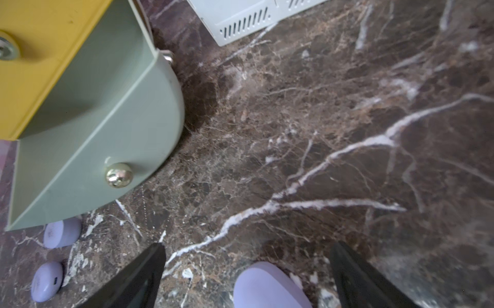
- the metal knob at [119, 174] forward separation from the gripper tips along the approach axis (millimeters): 75
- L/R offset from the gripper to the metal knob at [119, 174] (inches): 4.7 to the left
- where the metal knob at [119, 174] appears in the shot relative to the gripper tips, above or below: above
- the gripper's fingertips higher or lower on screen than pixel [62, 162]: lower
